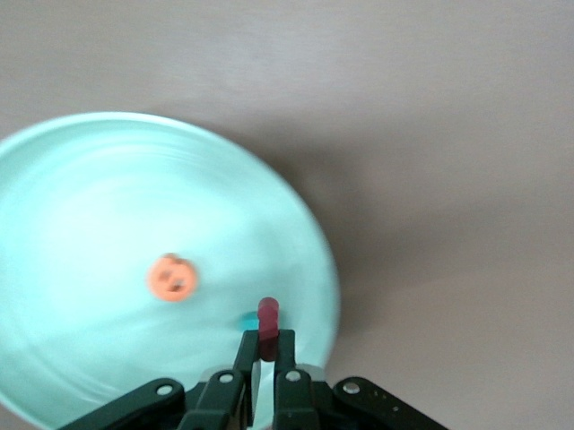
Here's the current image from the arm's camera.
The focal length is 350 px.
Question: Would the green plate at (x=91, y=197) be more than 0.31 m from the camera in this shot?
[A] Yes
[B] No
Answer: [B]

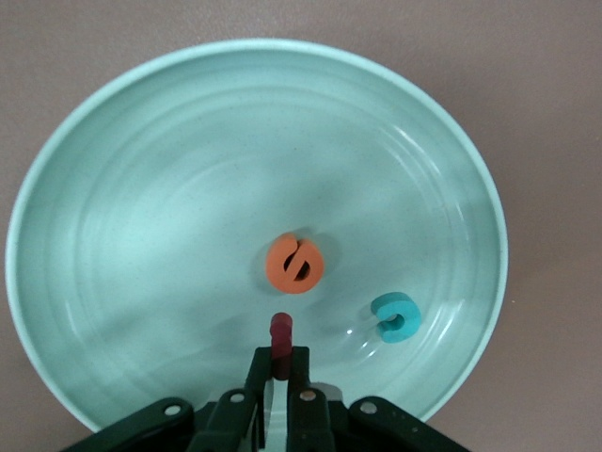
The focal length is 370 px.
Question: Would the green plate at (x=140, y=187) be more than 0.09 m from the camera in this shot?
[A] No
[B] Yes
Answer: [B]

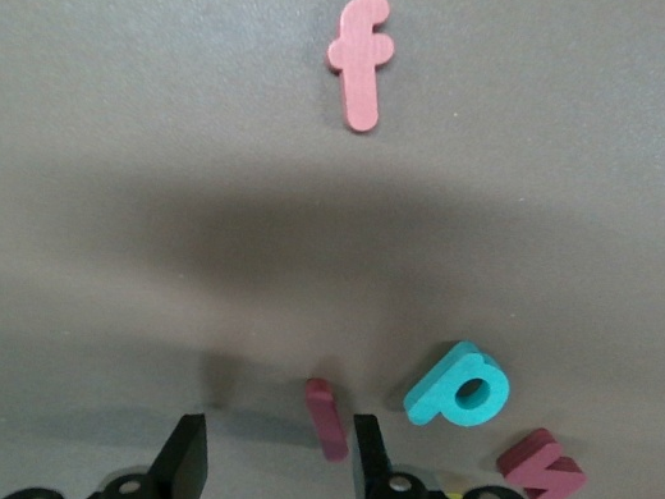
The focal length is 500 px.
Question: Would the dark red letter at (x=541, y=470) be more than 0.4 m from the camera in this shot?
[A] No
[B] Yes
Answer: [A]

